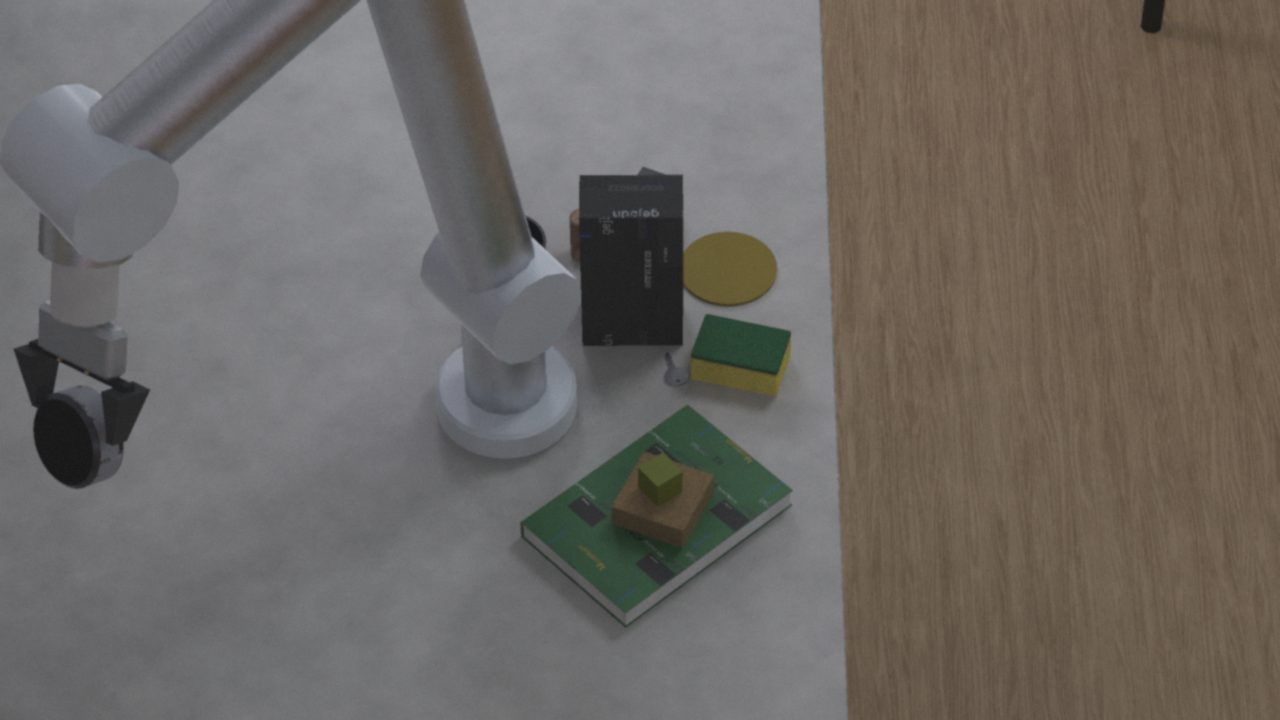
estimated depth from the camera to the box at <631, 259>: 3.44 meters
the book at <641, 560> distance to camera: 3.33 meters
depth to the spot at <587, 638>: 3.30 meters
